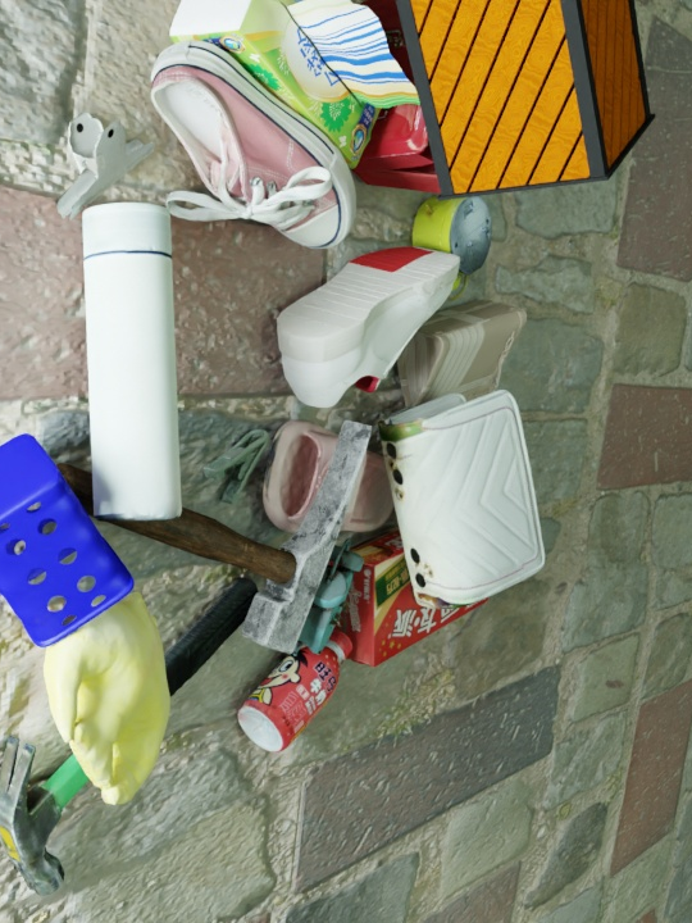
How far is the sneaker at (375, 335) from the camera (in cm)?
112.2
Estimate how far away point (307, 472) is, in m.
1.11
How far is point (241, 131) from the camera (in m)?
0.90
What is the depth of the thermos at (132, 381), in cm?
86.6
